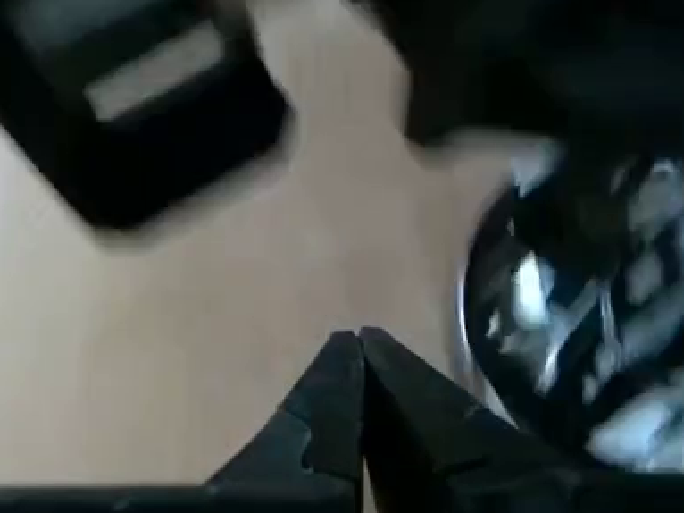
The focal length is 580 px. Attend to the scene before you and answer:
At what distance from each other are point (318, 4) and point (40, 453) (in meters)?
0.164

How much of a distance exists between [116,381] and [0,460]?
0.033 meters

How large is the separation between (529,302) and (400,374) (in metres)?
0.068

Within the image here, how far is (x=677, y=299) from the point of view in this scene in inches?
5.47

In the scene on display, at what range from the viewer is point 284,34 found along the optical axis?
197mm

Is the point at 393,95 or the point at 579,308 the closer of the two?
the point at 579,308

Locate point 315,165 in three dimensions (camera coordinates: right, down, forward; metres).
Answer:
(-0.008, -0.026, 0.169)

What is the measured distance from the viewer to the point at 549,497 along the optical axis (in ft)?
0.137

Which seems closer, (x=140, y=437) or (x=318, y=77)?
(x=140, y=437)

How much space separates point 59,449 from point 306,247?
0.258 feet

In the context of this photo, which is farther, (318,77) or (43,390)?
(318,77)

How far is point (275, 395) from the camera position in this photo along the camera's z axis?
138 millimetres

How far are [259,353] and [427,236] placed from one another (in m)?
0.053

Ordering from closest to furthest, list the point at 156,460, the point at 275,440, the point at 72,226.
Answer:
1. the point at 275,440
2. the point at 156,460
3. the point at 72,226

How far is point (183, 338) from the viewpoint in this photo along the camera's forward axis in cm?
14.7

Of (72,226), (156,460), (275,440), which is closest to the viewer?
(275,440)

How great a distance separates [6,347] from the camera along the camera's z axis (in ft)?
0.495

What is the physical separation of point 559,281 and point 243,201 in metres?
0.086

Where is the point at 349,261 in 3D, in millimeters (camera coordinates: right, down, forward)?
(2, 1, 153)

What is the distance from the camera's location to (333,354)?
92 millimetres

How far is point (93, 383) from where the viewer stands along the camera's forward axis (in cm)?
14.4

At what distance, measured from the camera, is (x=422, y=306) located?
14.5 centimetres

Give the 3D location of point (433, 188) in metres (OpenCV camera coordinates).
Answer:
(0.025, -0.018, 0.161)
